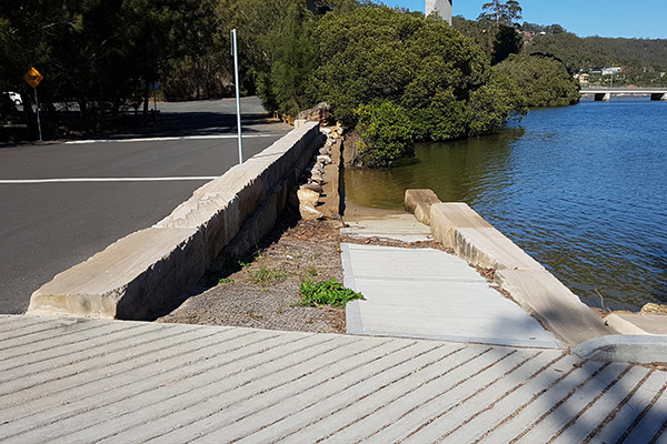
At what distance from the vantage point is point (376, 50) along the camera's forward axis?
29391 millimetres

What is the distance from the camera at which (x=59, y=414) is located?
296 cm

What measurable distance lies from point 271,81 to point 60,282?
24.8 m

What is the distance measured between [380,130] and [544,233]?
10747 millimetres

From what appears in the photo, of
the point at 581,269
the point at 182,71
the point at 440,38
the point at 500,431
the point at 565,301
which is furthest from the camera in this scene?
the point at 182,71

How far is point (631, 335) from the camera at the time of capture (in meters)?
4.00

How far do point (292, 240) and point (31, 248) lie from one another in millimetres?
3404

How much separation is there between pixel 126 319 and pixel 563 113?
58.9 meters

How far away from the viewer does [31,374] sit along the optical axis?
10.9ft

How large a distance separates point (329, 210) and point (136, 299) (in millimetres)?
6462

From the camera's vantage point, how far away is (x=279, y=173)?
396 inches

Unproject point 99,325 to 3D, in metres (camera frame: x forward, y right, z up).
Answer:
(3.92, -1.57, -0.70)

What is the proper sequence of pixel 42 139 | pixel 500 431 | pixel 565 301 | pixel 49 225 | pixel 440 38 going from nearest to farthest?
pixel 500 431, pixel 565 301, pixel 49 225, pixel 42 139, pixel 440 38

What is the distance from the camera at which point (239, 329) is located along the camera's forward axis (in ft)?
13.4

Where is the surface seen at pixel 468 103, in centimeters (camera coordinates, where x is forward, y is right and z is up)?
(3303, 765, 670)

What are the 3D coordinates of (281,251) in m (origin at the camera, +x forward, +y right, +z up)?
(7.50, -0.66, -0.38)

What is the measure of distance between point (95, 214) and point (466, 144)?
2598 cm

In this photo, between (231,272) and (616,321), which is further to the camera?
(231,272)

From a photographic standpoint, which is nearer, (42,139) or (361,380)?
(361,380)

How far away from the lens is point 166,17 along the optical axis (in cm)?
2161

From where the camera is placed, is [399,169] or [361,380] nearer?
[361,380]

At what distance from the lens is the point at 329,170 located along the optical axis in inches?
568

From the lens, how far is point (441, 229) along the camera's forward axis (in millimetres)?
9125
